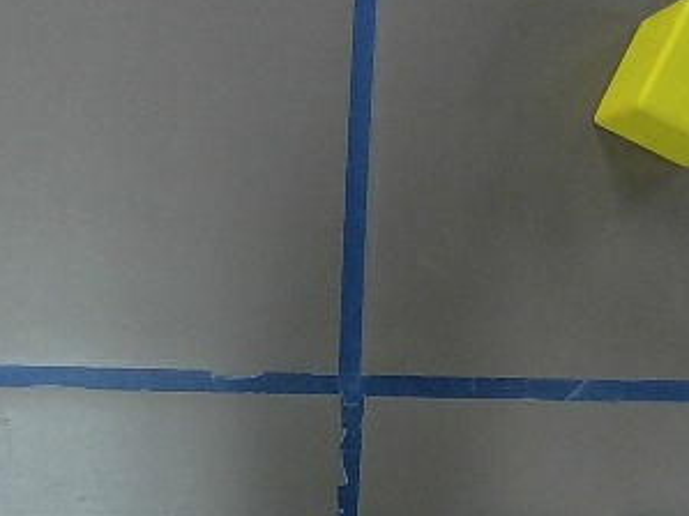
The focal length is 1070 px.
what is distance between the surface at <120, 208> and the surface at <367, 194>
Tell me briefly.
Answer: Straight line: 109 millimeters.
What's the distance to the surface at <367, 194> from the camera position? Tell me briefly.
Answer: 485 millimeters, roughly.
From the camera, how far is the surface at <404, 169>? Tell me briefly.
Answer: Roughly 487 millimeters from the viewpoint.
How far apart, point to point, are the surface at <130, 148> and the surface at <335, 275>? Tell me briefly.
Answer: Somewhere around 106 millimeters.
The surface at <120, 208> is how far from the camera? Tell me briefly.
Answer: Estimated at 468 millimeters.
Quick check: how far is the surface at <312, 259> from the surface at <404, 169>? Tell me briefly.
Answer: Estimated: 56 millimeters.
How far back from the lens is the surface at <335, 275>? Answer in a sentence.
Answer: I'd say 483 millimeters.
What's the depth of the surface at <42, 201> in this frame? Tell me briefly.
Answer: Roughly 463 millimeters.
